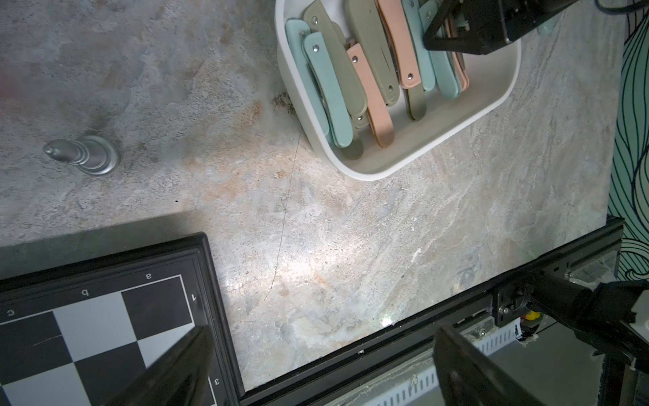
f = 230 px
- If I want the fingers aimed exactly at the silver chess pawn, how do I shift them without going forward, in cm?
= left by 16.3 and up by 4.7
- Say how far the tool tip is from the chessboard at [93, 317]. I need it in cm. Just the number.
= 17.9
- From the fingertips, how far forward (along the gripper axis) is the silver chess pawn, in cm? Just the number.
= 9.9
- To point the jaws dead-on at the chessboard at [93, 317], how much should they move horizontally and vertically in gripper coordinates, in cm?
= left by 16.4 and down by 5.2
